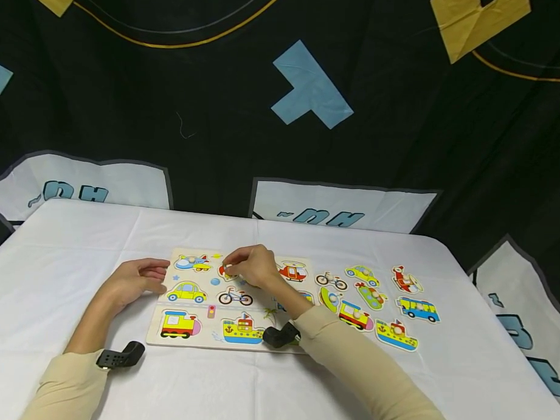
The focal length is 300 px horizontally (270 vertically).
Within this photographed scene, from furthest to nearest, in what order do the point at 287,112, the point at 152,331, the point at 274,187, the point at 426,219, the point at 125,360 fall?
the point at 426,219 > the point at 274,187 > the point at 287,112 > the point at 152,331 > the point at 125,360

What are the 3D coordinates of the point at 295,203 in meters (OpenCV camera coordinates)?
(0.036, -0.017, 0.717)

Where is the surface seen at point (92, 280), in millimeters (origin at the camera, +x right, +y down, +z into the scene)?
(-346, 145, 511)

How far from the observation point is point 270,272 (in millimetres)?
500

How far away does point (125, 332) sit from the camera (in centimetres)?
44.8

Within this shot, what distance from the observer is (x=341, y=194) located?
69.7cm

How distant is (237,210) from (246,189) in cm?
8.1

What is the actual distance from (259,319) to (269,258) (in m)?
0.119

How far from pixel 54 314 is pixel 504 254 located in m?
0.825

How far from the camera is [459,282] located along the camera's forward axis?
695mm

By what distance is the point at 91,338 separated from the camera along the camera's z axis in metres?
0.368

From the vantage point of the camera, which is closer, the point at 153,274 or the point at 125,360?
the point at 125,360

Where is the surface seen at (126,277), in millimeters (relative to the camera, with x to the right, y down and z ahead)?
(-247, 121, 451)

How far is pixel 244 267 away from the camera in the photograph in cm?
51.8

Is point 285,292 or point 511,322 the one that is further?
point 511,322

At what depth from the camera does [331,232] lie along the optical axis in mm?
766

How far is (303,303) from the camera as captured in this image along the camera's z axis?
17.98 inches

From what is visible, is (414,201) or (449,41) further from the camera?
(414,201)

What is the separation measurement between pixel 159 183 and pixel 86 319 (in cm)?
35.8

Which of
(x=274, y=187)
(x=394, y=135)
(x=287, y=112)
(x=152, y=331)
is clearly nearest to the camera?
(x=152, y=331)

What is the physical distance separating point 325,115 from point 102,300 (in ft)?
1.630

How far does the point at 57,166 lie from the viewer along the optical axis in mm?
608

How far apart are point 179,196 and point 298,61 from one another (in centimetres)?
40.4
